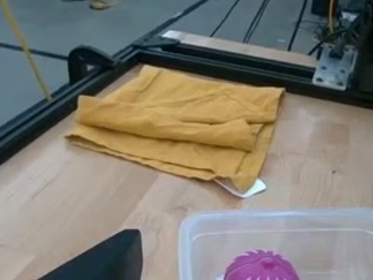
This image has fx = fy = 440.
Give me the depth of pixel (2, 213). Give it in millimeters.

409 mm

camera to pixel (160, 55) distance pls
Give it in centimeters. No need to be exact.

72 cm

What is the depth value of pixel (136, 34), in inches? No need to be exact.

140 in

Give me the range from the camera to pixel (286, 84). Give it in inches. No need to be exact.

26 in

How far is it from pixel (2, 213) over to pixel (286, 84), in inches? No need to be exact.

17 in

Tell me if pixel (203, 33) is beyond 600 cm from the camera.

No

